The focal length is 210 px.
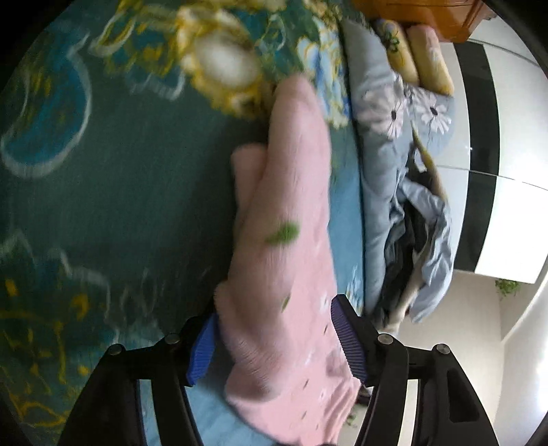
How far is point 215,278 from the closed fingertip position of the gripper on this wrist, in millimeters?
46

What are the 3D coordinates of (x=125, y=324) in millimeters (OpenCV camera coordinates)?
(-89, 50, 92)

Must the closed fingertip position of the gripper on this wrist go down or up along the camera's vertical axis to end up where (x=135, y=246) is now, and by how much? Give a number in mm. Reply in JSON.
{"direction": "up", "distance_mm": 30}

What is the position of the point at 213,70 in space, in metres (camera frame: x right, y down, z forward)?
(-0.046, -0.121, 0.111)

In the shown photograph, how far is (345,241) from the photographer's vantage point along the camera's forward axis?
0.338 metres

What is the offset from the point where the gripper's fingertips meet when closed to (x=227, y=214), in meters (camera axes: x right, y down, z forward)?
(-0.034, -0.052, 0.014)

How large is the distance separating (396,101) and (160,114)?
1.301 ft

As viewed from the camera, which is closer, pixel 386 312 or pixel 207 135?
pixel 207 135

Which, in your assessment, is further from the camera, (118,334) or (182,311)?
(182,311)

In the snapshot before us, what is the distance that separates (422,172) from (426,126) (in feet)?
1.000

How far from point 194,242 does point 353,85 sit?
354 mm

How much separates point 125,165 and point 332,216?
0.831 feet

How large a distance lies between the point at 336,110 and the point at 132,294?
0.328 metres

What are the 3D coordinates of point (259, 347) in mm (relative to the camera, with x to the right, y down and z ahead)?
(-10, 61, 106)

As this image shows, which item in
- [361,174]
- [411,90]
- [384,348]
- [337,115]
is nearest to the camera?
[384,348]

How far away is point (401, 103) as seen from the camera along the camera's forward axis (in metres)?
0.302

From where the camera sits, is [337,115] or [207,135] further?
[337,115]

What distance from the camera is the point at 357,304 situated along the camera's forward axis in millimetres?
476

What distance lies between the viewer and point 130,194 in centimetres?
9.1

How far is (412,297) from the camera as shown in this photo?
0.459m

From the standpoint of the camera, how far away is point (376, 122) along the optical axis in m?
0.289

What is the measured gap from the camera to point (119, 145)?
0.080 m

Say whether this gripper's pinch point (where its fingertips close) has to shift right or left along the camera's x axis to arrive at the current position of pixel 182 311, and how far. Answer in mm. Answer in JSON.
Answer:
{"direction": "left", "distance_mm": 62}

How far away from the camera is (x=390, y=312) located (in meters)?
0.492

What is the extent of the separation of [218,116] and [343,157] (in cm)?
22.3

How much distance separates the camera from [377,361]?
64mm

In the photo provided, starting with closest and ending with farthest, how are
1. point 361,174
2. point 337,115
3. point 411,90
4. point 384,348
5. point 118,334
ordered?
1. point 384,348
2. point 118,334
3. point 337,115
4. point 361,174
5. point 411,90
